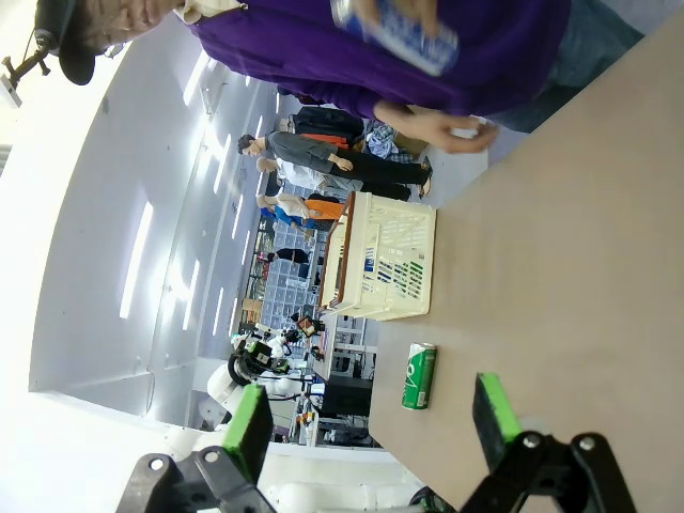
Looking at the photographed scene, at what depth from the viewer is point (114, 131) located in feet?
8.295

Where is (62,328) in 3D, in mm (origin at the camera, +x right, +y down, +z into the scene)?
(-2050, 470, 2255)

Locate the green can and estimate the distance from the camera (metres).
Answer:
(419, 374), 0.735 metres

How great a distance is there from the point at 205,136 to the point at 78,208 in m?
2.657

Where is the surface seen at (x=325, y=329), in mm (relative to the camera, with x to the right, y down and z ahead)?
(-173, 638, 3709)

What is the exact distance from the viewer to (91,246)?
100.17 inches

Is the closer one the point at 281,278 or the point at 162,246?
the point at 162,246

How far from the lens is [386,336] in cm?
111.3

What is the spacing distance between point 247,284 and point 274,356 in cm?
453.1

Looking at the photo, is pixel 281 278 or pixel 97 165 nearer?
pixel 97 165

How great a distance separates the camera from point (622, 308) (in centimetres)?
31.6

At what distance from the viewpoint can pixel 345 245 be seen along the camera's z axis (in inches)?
32.37

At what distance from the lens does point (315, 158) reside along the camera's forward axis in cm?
323.3

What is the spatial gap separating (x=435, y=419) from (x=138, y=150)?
3.315 metres

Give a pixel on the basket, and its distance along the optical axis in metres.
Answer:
(385, 258), 0.830 metres

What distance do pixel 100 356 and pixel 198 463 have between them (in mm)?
3563

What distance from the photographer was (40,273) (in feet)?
6.362

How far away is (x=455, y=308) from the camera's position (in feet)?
2.309

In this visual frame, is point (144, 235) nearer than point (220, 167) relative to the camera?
Yes
